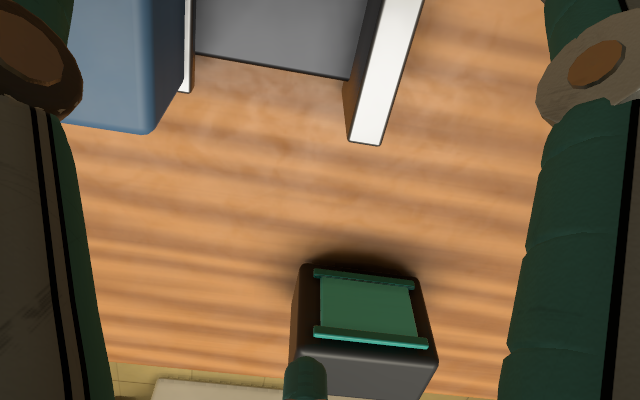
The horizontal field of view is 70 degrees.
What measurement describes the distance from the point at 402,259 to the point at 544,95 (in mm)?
423

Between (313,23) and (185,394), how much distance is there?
2.01 metres

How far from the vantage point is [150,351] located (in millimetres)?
568

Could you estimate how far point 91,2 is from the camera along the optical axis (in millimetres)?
217

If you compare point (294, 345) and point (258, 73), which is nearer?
point (258, 73)

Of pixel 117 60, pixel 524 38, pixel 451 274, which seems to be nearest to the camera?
pixel 117 60

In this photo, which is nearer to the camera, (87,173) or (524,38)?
(524,38)

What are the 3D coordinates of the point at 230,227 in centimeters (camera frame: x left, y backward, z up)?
(8.8, -45.0, -2.7)

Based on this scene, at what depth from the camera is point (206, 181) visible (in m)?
0.42

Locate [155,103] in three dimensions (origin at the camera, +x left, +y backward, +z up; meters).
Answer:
(0.092, -0.256, 0.054)

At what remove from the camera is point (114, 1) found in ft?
0.71

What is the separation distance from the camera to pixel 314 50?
319 mm

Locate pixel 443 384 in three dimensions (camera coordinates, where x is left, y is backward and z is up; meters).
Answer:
(-0.166, -0.616, -0.248)

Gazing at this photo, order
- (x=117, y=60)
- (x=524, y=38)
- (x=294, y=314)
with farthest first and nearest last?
(x=294, y=314) > (x=524, y=38) > (x=117, y=60)

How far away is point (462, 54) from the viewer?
0.35 m

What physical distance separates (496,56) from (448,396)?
6.992ft

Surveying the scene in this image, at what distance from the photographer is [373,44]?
0.27 m

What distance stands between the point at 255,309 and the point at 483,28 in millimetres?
367

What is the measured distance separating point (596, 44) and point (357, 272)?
1.395 ft

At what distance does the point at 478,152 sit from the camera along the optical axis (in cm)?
40.1

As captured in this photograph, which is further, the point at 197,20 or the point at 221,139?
the point at 221,139

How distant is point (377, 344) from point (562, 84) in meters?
0.37

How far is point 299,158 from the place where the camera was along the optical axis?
1.324ft
